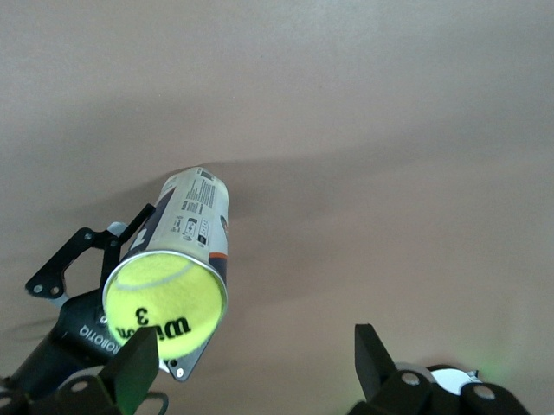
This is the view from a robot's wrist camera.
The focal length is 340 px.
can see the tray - N
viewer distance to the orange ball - not in view
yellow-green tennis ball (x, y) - (164, 303)
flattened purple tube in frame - N
